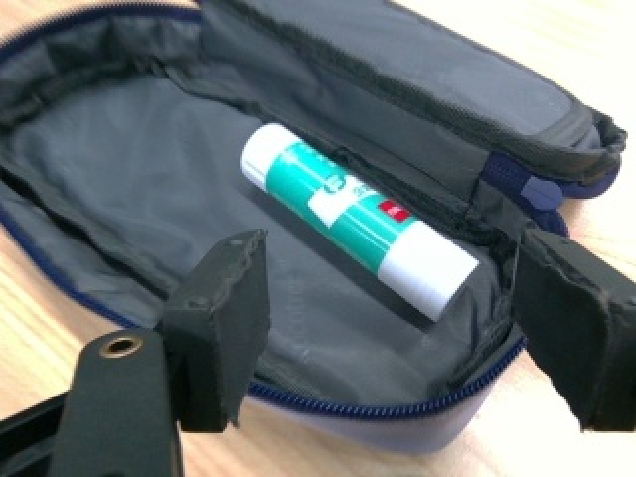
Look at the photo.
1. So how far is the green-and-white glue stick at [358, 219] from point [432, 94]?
around 4.8 cm
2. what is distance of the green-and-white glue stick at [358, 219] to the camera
around 14.7 cm
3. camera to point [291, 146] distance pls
around 16.5 cm
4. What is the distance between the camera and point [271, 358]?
around 15.2 cm
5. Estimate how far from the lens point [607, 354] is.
around 6.6 cm
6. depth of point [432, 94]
around 14.1 cm
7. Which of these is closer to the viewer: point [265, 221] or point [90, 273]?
point [90, 273]
